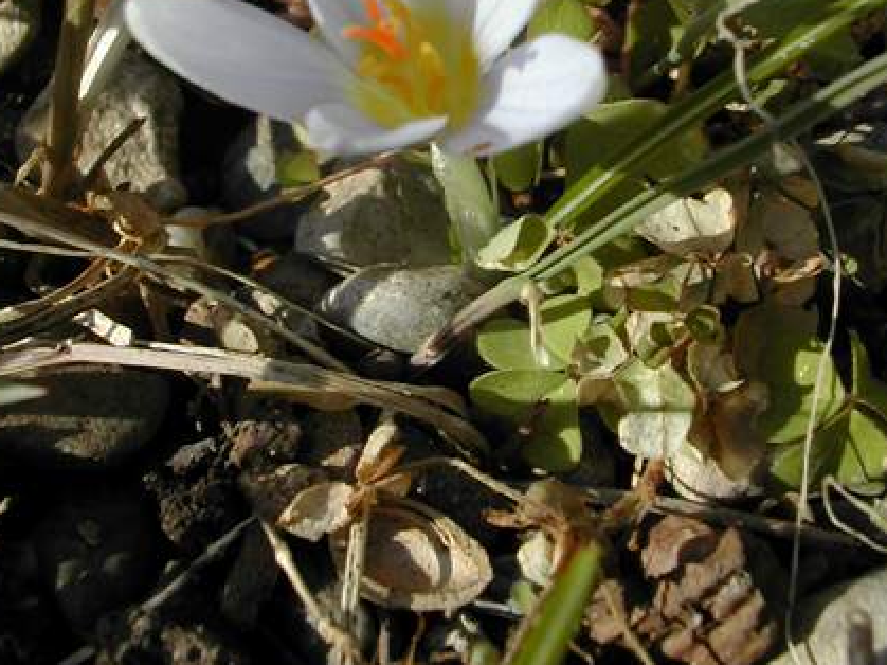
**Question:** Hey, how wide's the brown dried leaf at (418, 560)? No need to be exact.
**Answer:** 10 millimetres

